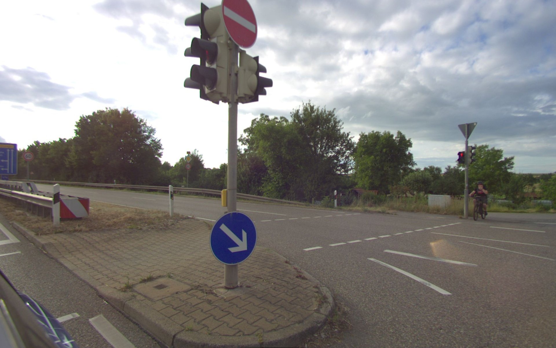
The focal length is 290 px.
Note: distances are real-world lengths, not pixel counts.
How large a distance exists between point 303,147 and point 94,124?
38718 millimetres

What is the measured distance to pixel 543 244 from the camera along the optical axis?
7.50 meters

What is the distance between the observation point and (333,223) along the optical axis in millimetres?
10787

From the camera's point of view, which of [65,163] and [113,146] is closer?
[113,146]

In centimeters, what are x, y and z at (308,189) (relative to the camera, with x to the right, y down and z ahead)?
(255, 116, 2110)

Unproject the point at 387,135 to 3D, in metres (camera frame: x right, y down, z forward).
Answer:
(20.67, -6.56, 52.67)

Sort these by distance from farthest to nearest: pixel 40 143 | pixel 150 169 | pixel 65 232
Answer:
pixel 40 143, pixel 150 169, pixel 65 232

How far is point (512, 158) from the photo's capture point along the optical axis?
52035mm

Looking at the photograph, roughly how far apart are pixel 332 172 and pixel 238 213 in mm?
10079

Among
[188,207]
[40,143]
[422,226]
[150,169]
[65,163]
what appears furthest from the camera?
[40,143]

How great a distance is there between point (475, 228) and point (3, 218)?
54.3 feet

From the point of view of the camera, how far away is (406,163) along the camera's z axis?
5133 centimetres

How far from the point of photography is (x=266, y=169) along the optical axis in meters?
25.4

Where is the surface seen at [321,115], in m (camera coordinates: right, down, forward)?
(3.24, -3.82, 19.65)

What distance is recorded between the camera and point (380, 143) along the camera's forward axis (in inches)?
2085

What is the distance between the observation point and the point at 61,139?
201 feet

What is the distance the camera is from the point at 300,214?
13.7 meters

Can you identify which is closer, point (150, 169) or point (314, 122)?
point (314, 122)

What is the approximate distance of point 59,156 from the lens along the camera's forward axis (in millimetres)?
62242

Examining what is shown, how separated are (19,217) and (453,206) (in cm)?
1904

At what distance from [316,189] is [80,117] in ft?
143

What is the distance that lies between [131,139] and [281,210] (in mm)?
34822

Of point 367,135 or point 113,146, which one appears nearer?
point 113,146
